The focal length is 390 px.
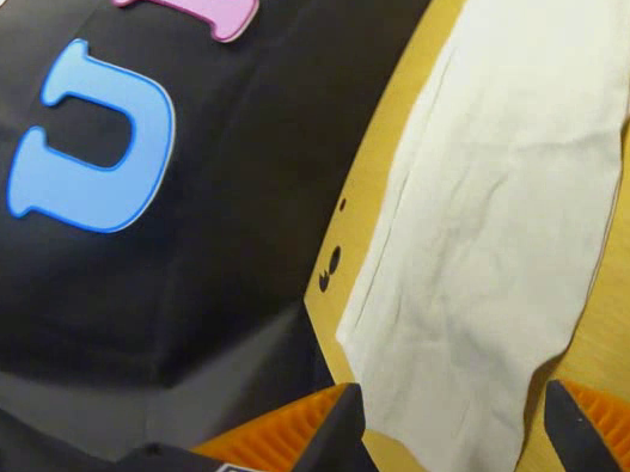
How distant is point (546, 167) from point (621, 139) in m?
0.066

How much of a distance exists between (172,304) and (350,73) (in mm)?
602

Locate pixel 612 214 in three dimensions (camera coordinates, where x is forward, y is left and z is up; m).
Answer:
(0.165, -0.163, 0.012)

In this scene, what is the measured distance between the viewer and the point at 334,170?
733 mm

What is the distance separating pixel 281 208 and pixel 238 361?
1.214ft

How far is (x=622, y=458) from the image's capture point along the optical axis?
60 millimetres

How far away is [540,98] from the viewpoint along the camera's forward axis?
0.822ft

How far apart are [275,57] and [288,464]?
68.9cm

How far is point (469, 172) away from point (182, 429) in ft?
2.691

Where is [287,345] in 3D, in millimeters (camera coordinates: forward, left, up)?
(785, 70, -259)

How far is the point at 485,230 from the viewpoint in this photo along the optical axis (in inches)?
11.17

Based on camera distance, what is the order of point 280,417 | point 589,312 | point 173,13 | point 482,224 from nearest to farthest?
point 280,417
point 589,312
point 482,224
point 173,13

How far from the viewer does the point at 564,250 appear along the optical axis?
19.7cm

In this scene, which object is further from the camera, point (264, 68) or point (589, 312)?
point (264, 68)

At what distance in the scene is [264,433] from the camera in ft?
0.362

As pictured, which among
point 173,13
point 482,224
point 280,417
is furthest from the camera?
point 173,13

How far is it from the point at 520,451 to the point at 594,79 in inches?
11.63

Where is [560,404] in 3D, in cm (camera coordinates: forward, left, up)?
(10.6, -8.2, -7.4)

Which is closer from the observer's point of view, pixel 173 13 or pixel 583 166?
pixel 583 166

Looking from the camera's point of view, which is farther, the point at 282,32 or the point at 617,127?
the point at 282,32

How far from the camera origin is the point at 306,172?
2.349 ft

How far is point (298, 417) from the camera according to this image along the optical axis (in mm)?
121

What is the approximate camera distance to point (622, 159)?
164 mm
